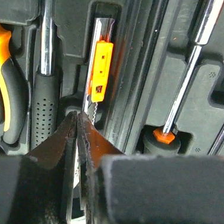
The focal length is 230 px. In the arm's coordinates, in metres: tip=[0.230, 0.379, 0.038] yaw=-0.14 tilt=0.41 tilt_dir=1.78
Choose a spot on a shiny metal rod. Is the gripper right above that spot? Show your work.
Shiny metal rod: pixel (190, 66)
Where the gripper would land: (81, 103)
Gap right in the picture ≈ 0.065 m
Gap up in the picture ≈ 0.035 m
Picture right, in the arm's axes = (cos(yaw), sin(yaw)) = (cos(-0.14), sin(-0.14)) = (0.990, -0.140)
Picture up, in the arm's axes = (-sin(yaw), cos(yaw)) = (0.140, 0.990)
Move = gap right × picture right + gap up × picture up = 0.065 × (0.990, -0.140) + 0.035 × (0.140, 0.990) = (0.069, 0.026) m
Goal = tip + move = (0.230, 0.379) + (0.069, 0.026) = (0.299, 0.405) m
Length of the move = √(0.069² + 0.026²) = 0.074 m
Lined up (within 0.02 m)? 0.074 ≥ 0.02, so no
